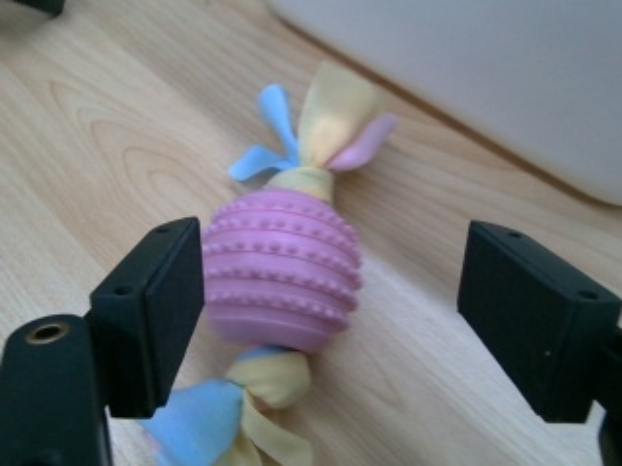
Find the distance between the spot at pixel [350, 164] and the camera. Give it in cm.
16.3 centimetres

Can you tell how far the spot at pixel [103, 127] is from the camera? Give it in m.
0.220 metres

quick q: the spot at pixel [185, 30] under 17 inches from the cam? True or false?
true

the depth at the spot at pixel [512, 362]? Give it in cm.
8.5 centimetres

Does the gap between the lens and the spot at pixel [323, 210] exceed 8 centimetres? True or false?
true

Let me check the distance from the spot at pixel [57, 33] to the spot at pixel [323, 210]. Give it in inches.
9.5 inches

